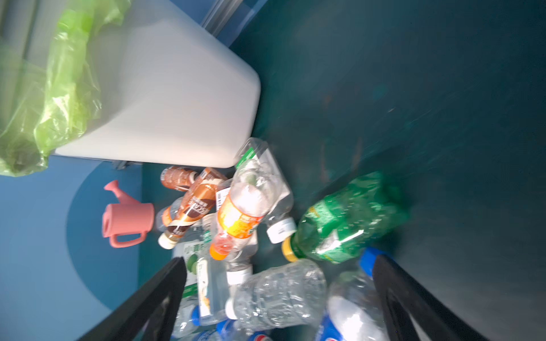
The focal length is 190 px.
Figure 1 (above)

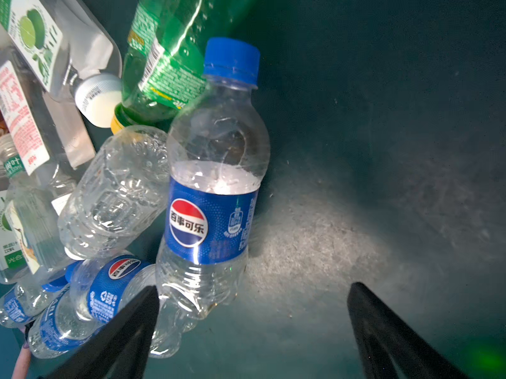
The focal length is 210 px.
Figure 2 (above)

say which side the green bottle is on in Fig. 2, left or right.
left
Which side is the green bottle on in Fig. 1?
right
